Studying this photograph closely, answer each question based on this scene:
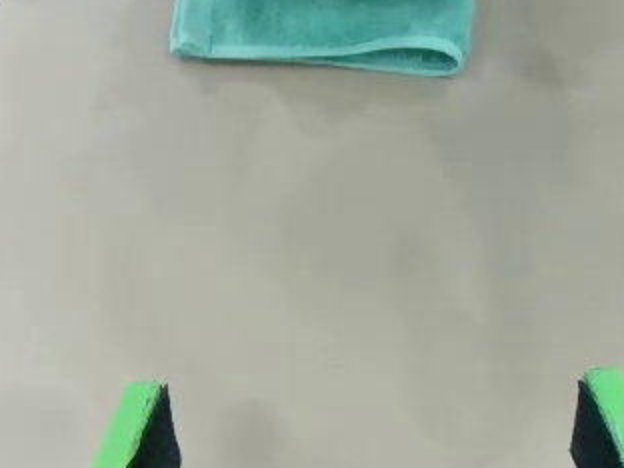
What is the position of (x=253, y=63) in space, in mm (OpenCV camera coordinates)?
(-34, -95, 398)

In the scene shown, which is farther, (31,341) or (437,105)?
(437,105)

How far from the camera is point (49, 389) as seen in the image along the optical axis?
1.101 ft

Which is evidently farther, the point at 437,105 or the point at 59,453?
the point at 437,105

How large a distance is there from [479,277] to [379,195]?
0.065m

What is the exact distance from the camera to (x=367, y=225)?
36.0cm

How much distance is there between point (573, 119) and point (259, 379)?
0.217 metres

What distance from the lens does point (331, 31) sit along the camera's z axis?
0.399 metres

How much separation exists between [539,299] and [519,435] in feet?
0.222

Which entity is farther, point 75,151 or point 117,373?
point 75,151

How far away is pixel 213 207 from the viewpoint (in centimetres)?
36.7

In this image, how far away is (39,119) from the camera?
0.390 metres

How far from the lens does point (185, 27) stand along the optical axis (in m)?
0.403

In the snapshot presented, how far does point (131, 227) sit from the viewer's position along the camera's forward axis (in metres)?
0.364

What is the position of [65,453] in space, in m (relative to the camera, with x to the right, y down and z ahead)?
(-0.119, 0.105, 0.324)

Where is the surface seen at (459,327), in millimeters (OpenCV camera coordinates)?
(70, 45, 340)

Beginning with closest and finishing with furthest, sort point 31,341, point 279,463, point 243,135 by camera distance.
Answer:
1. point 279,463
2. point 31,341
3. point 243,135

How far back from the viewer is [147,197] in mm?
370

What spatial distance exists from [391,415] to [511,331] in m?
0.071

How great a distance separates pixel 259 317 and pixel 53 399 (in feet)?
0.360

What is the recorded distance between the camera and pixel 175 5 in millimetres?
417

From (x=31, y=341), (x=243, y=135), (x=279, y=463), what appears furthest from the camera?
(x=243, y=135)

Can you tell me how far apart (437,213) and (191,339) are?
136 millimetres
